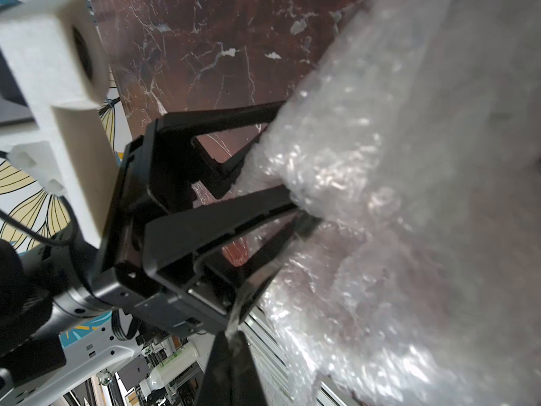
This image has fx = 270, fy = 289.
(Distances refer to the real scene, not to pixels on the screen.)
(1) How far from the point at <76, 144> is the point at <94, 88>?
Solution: Around 0.9 inches.
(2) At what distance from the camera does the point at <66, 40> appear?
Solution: Around 2.8 inches.
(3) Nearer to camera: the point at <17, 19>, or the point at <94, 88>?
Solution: The point at <17, 19>.
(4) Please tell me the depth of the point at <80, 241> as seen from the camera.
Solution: Around 5.2 inches.
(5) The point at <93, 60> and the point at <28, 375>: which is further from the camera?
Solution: The point at <28, 375>.
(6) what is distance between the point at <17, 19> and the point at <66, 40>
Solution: Around 0.5 inches.
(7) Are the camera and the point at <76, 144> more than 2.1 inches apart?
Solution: Yes.
